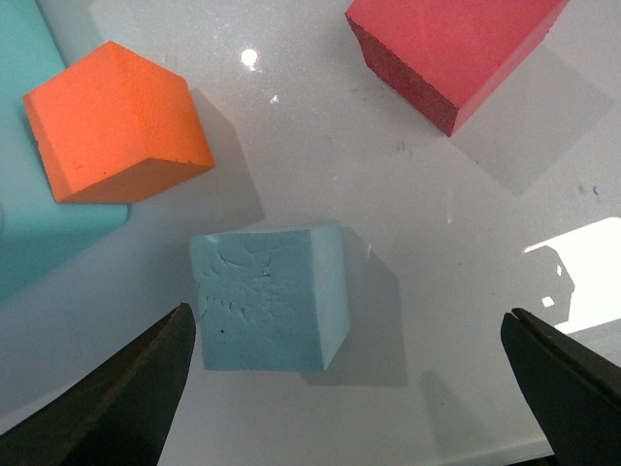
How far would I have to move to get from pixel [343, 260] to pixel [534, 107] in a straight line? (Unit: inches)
4.8
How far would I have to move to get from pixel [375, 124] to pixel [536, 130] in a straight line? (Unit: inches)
3.1
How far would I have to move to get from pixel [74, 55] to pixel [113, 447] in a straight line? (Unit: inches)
10.9
